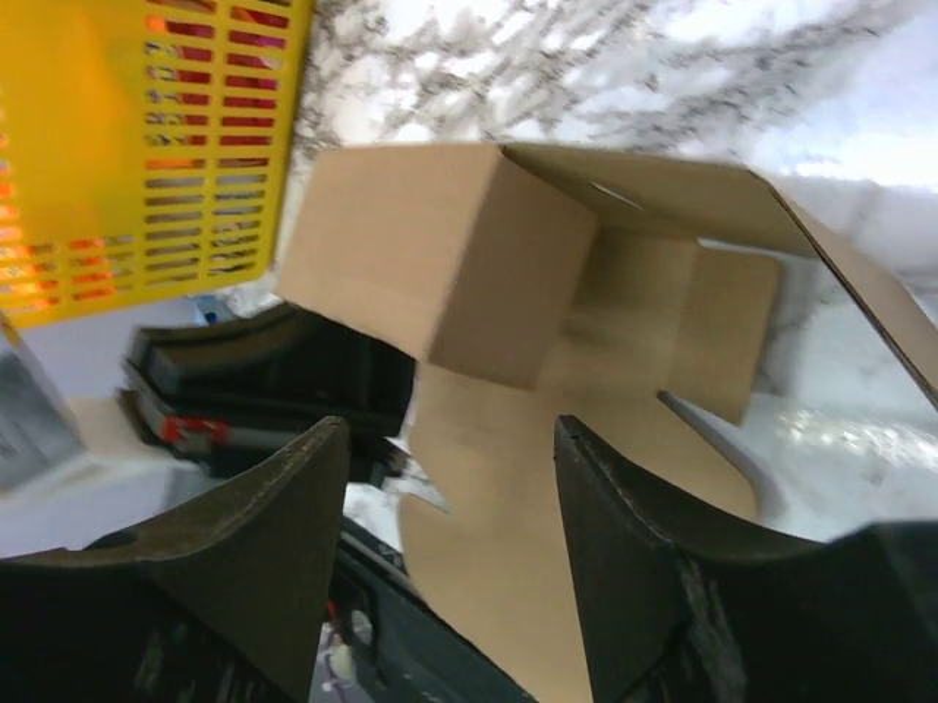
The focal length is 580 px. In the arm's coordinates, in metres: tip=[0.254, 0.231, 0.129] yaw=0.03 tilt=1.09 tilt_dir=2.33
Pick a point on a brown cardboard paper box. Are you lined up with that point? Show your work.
Brown cardboard paper box: at (669, 311)
Where the gripper would land if it went straight down: (692, 375)
Error right in the image ≈ -0.011 m
Error up in the image ≈ 0.024 m
Image right, in the arm's axes = (cos(yaw), sin(yaw)) = (cos(0.03), sin(0.03)) = (1.000, 0.030)
Image up, in the arm's axes = (-sin(yaw), cos(yaw)) = (-0.030, 1.000)
Move = error right * image right + error up * image up = -0.011 * (1.000, 0.030) + 0.024 * (-0.030, 1.000) = (-0.012, 0.024) m
Goal = tip + move = (0.254, 0.231) + (-0.012, 0.024) = (0.242, 0.255) m
Length of the move = sqrt((-0.012)^2 + 0.024^2) = 0.027 m
Lined up (within 0.02 m)? 0.027 >= 0.02, so no
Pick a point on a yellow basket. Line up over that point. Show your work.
Yellow basket: at (148, 109)
Where the gripper would land if it went straight down: (692, 375)
Error right in the image ≈ -0.322 m
Error up in the image ≈ 0.148 m
Image right, in the arm's axes = (cos(yaw), sin(yaw)) = (cos(0.03), sin(0.03)) = (1.000, 0.030)
Image up, in the arm's axes = (-sin(yaw), cos(yaw)) = (-0.030, 1.000)
Move = error right * image right + error up * image up = -0.322 * (1.000, 0.030) + 0.148 * (-0.030, 1.000) = (-0.326, 0.138) m
Goal = tip + move = (0.254, 0.231) + (-0.326, 0.138) = (-0.072, 0.369) m
Length of the move = sqrt((-0.326)^2 + 0.138^2) = 0.354 m
Lined up already (within 0.02 m)? 0.354 >= 0.02, so no
